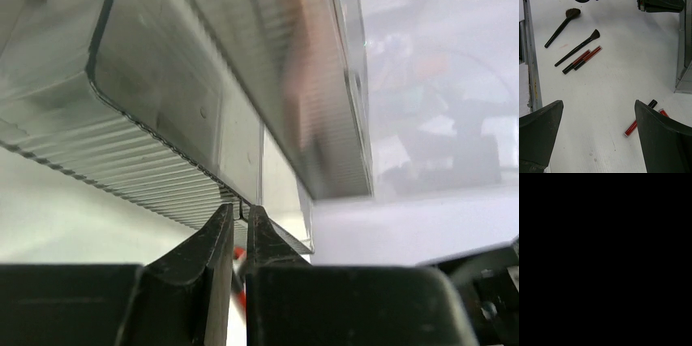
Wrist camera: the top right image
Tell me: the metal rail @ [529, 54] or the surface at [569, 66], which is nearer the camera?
The surface at [569, 66] is closer to the camera.
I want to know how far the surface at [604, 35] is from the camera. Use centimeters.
45.1cm.
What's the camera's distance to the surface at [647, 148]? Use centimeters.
About 10.7cm from the camera.
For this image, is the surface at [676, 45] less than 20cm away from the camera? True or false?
False
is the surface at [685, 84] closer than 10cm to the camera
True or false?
False
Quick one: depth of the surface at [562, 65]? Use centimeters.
I'd estimate 43.7cm.
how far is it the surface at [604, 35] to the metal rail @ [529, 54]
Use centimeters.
Approximately 27.7cm.
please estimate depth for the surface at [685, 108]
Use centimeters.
Maybe 30.9cm.
